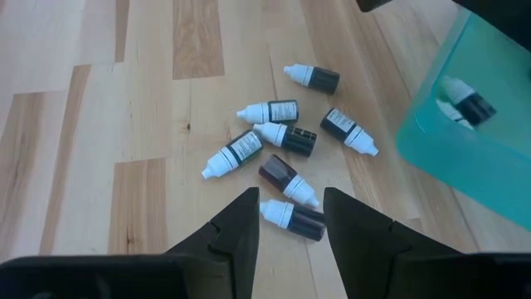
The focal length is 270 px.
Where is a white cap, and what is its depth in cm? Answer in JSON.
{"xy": [299, 71], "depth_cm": 22.9}
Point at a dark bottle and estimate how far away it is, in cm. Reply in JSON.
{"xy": [292, 138], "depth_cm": 20.2}
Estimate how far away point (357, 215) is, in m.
0.079
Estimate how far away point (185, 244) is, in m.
0.063
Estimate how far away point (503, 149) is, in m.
0.149
